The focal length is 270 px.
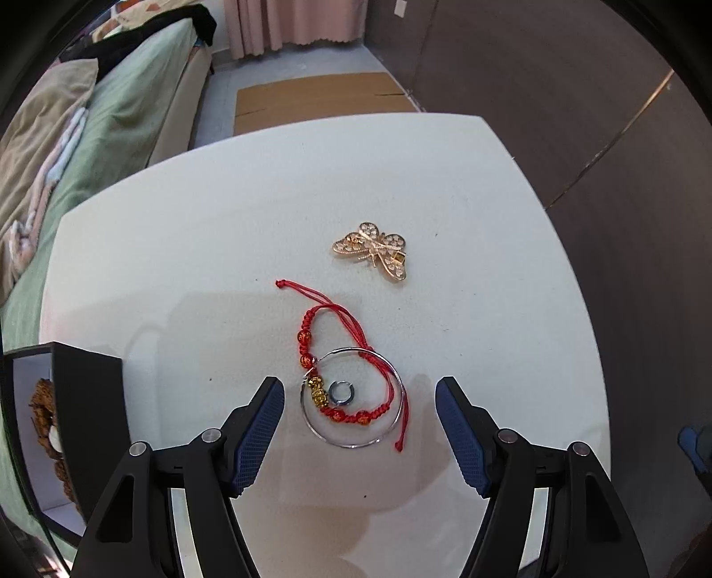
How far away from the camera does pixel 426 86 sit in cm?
72.1

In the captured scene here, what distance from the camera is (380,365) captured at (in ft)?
0.436

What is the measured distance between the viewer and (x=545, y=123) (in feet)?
1.242

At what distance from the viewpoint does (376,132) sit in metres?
0.177

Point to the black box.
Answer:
(84, 413)

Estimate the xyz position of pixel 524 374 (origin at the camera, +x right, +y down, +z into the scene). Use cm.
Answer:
(9.7, 3.8, 13.5)

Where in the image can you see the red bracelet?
[351, 378]

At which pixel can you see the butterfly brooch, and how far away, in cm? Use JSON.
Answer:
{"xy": [371, 254], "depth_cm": 14.5}

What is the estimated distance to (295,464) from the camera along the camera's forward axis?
11.7cm

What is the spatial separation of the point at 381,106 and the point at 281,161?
3.049 feet

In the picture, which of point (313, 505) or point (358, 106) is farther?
point (358, 106)

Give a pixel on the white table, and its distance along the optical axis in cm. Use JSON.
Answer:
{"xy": [222, 248], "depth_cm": 14.4}

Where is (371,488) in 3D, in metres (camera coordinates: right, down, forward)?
(0.007, 0.089, 0.115)

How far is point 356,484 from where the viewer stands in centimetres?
11.6

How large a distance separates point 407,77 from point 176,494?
128.6 centimetres

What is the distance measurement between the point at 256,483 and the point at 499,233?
0.205m

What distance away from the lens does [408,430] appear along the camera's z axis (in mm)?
125

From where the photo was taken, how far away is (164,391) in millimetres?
119

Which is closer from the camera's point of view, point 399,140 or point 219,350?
point 219,350

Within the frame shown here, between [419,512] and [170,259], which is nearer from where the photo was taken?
[419,512]

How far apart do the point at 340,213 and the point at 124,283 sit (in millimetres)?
151
